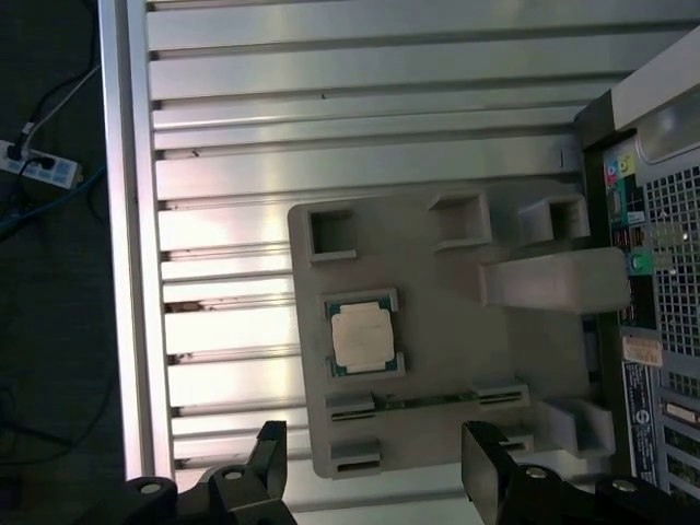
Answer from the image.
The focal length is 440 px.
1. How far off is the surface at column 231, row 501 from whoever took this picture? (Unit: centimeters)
The distance from the camera to the surface at column 231, row 501 is 9.4 centimeters.
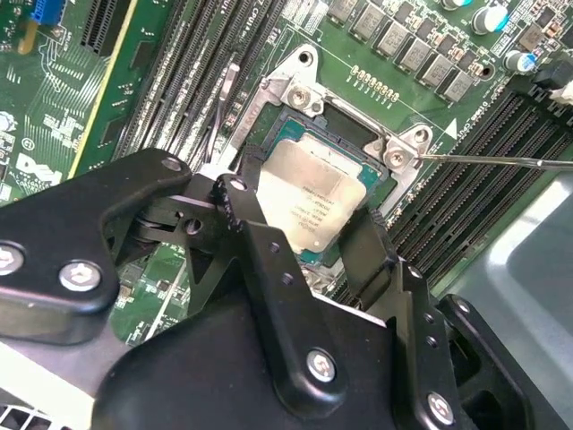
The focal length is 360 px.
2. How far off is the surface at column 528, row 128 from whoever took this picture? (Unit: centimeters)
The distance from the camera to the surface at column 528, row 128 is 14.2 centimeters.
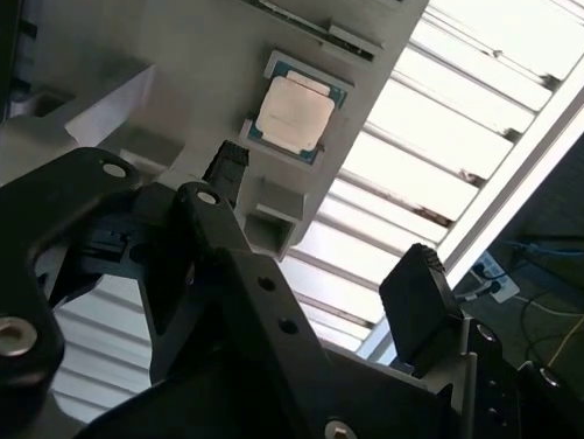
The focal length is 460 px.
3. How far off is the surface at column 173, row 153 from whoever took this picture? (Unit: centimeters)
The distance from the camera to the surface at column 173, row 153 is 31.5 centimeters.
